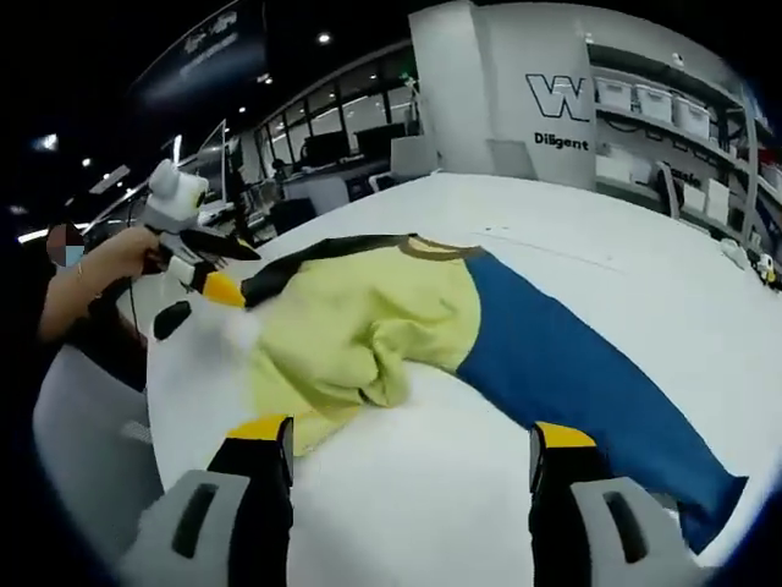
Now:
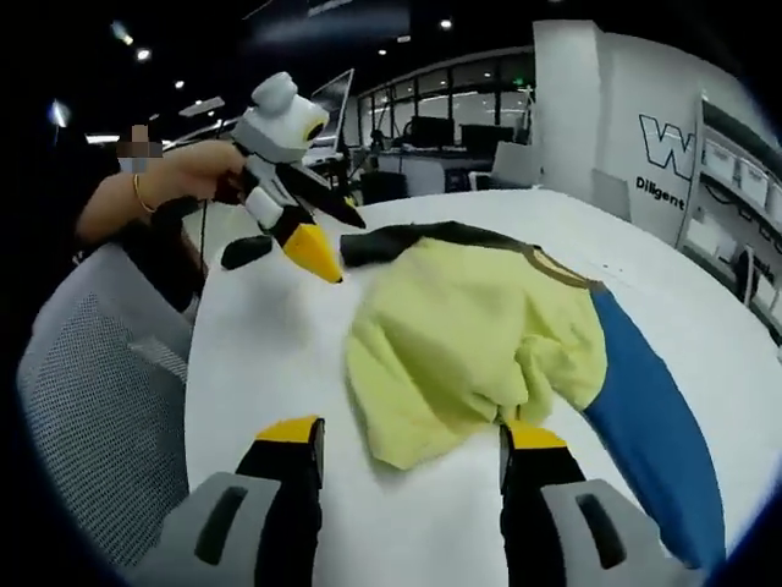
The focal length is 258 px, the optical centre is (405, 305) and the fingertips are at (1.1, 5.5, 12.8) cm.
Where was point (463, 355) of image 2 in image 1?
[327, 356]
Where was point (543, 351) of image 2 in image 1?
[389, 332]
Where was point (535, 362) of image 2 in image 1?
[381, 343]
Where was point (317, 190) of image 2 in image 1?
[216, 242]
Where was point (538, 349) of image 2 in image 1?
[383, 332]
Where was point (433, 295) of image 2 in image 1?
[309, 312]
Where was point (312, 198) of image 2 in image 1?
[215, 250]
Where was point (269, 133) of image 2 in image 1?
[168, 212]
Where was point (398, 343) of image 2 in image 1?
[278, 360]
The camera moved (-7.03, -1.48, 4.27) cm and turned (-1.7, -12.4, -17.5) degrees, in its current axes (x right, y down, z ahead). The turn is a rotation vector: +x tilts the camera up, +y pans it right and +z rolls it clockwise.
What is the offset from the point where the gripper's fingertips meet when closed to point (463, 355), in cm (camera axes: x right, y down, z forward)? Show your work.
Match in image 1: (327, 356)
Lens distortion: too large to triangulate
Estimated depth ~ 14.4 cm
Right of the camera = (x - centre x) * depth / focal length = (463 - 405) * 14.4 / 258 = 3.2 cm
Down from the camera = (y - centre y) * depth / focal length = (355 - 305) * 14.4 / 258 = 2.8 cm
From the fingertips = (right, down, depth) - fingertips = (3.2, 2.8, 14.4) - (1.1, 5.5, 12.8) = (2.1, -2.7, 1.6) cm
Between the fingers? no
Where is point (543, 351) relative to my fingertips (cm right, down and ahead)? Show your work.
Match in image 1: (389, 332)
Lens distortion: too large to triangulate
Estimated depth ~ 16.1 cm
Right of the camera ~ 9.7 cm
Down from the camera ~ 3.2 cm
From the fingertips = (right, down, depth) - fingertips = (9.7, 3.2, 16.1) - (1.1, 5.5, 12.8) = (8.6, -2.3, 3.3) cm
Between the fingers? no
